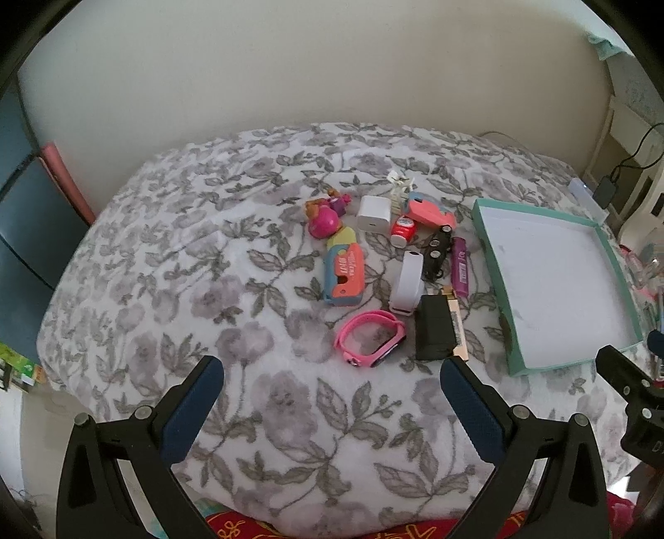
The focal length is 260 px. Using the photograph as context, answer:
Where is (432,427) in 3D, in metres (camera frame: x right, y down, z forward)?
(0.092, 0.129, 0.192)

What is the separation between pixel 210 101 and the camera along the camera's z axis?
1.657 ft

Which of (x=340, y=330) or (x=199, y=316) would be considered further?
(x=199, y=316)

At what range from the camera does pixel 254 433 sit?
20.4cm

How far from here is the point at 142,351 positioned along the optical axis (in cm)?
25.9

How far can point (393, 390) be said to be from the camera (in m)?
0.22

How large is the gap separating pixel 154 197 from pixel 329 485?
2.010 ft

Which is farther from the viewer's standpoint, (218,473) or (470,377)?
(218,473)

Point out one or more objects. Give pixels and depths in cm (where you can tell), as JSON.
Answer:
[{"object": "purple lighter", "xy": [460, 265], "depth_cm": 26.6}, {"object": "white charger", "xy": [374, 212], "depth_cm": 30.0}, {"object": "white band", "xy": [409, 280]}, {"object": "black block", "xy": [434, 328], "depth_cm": 20.3}, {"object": "orange-blue toy", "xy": [343, 272], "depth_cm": 26.5}, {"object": "black toy car", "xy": [437, 253], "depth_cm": 25.2}]

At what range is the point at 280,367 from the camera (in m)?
0.24

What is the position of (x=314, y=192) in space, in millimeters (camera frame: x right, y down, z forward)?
(-25, -139, 364)

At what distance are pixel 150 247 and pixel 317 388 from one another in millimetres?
369

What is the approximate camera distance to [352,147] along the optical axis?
43.8 cm

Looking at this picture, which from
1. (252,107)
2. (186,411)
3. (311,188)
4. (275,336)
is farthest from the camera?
(252,107)

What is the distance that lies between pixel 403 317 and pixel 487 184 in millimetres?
300

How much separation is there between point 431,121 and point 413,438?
24.46 inches

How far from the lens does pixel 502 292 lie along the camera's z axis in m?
0.23

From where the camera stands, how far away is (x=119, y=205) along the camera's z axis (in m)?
0.48
